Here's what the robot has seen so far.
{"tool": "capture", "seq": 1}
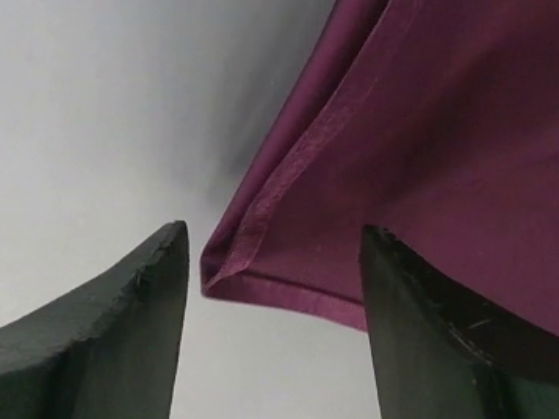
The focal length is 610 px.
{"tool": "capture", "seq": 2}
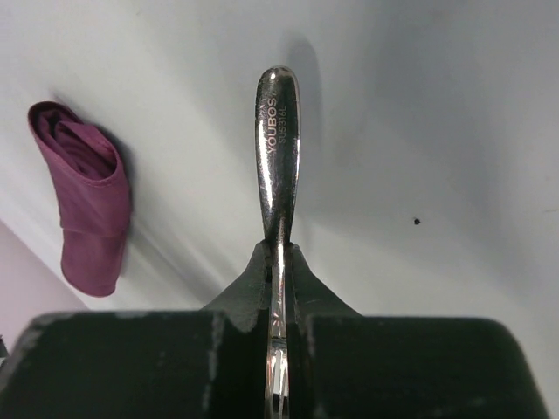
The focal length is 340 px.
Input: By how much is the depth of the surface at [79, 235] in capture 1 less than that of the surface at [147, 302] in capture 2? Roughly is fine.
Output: 26 cm
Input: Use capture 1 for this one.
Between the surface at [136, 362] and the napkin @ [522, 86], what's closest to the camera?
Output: the surface at [136, 362]
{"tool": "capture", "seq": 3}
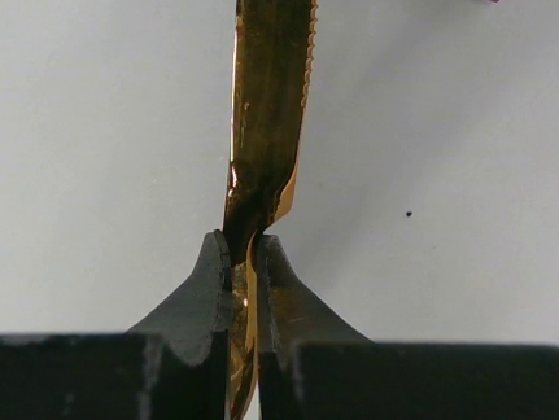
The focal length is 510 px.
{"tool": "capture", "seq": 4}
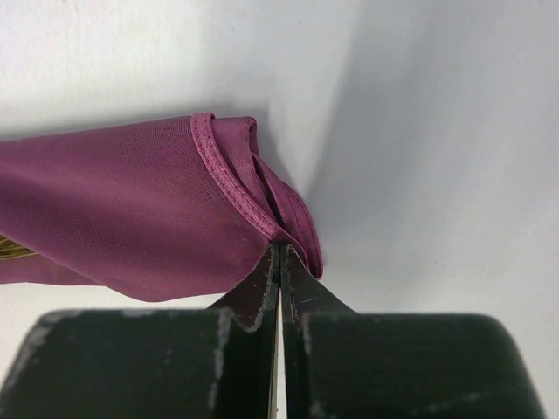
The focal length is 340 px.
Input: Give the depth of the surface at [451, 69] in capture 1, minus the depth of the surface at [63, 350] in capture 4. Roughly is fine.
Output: 12 cm
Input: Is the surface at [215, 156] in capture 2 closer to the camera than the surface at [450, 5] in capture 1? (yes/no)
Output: no
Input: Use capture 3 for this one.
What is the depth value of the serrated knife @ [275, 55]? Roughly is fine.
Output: approx. 13 cm
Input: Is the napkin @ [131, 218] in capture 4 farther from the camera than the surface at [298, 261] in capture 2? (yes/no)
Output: yes
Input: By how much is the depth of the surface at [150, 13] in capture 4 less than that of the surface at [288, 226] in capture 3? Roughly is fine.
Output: 9 cm
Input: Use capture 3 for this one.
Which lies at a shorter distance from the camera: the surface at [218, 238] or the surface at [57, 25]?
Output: the surface at [218, 238]
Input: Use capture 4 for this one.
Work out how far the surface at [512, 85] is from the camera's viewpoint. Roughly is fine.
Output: approx. 10 cm
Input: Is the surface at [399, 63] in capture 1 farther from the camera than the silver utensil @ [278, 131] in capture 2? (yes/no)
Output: yes
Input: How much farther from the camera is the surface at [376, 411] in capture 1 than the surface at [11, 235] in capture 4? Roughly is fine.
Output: 6 cm
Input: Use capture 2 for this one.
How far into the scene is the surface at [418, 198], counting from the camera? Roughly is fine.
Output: approx. 13 cm
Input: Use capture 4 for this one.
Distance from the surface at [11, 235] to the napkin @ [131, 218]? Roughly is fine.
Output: approx. 6 cm
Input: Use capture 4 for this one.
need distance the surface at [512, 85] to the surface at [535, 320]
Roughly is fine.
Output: approx. 9 cm
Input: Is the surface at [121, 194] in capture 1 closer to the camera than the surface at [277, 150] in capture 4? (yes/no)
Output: no
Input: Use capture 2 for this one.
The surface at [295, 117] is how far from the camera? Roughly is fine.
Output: approx. 11 cm
